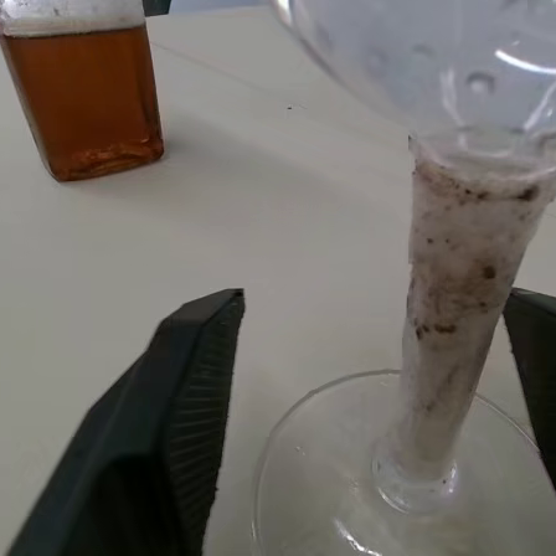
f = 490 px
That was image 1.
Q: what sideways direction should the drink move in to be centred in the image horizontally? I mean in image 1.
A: right
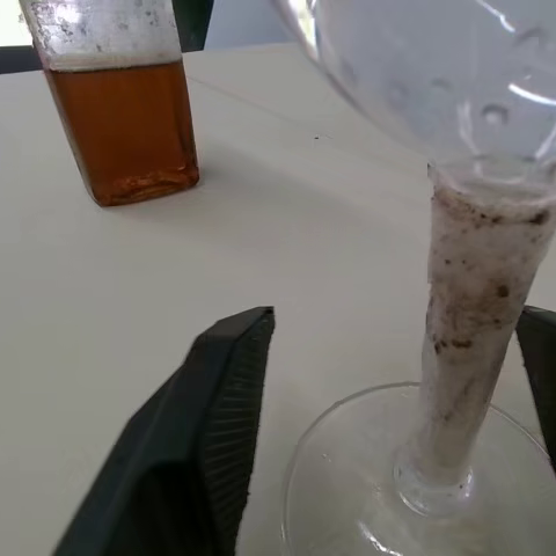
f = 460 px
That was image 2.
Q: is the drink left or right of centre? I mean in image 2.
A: left
